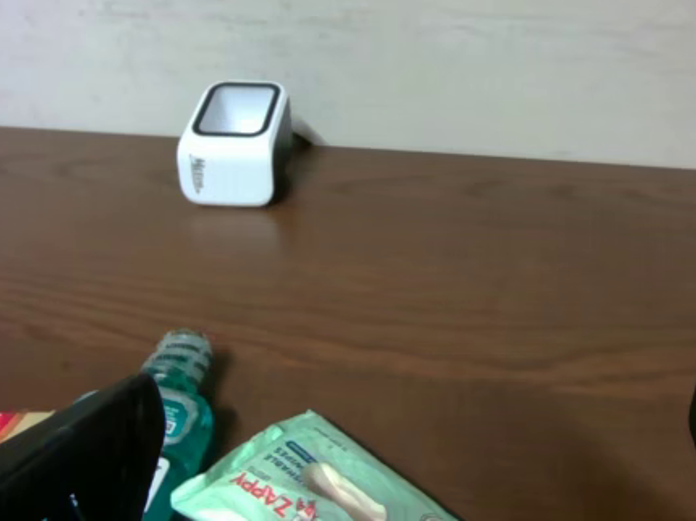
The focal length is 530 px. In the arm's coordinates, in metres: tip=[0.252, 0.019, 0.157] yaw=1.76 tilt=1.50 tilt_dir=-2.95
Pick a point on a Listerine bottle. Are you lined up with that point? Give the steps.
Listerine bottle: pixel (175, 366)
Going straight down, the gripper lands: below the picture
Error right in the picture ≈ -0.131 m
Error up in the picture ≈ 0.142 m
Picture right, in the arm's axes = (cos(yaw), sin(yaw)) = (cos(1.76), sin(1.76)) = (-0.188, 0.982)
Picture up, in the arm's axes = (-sin(yaw), cos(yaw)) = (-0.982, -0.188)
Move = error right × picture right + error up × picture up = -0.131 × (-0.188, 0.982) + 0.142 × (-0.982, -0.188) = (-0.115, -0.155) m
New position = tip + move = (0.252, 0.019) + (-0.115, -0.155) = (0.137, -0.136) m
Length of the move = √((-0.115)² + (-0.155)²) = 0.193 m
Lined up (within 0.02 m)? 0.193 ≥ 0.02, so no
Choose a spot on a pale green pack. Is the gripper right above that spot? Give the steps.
Pale green pack: pixel (251, 489)
Going straight down, the gripper lands: below the picture
Error right in the picture ≈ -0.069 m
Error up in the picture ≈ 0.070 m
Picture right, in the arm's axes = (cos(yaw), sin(yaw)) = (cos(1.76), sin(1.76)) = (-0.188, 0.982)
Picture up, in the arm's axes = (-sin(yaw), cos(yaw)) = (-0.982, -0.188)
Move = error right × picture right + error up × picture up = -0.069 × (-0.188, 0.982) + 0.070 × (-0.982, -0.188) = (-0.056, -0.081) m
New position = tip + move = (0.252, 0.019) + (-0.056, -0.081) = (0.196, -0.062) m
Length of the move = √((-0.056)² + (-0.081)²) = 0.098 m
Lined up (within 0.02 m)? 0.098 ≥ 0.02, so no
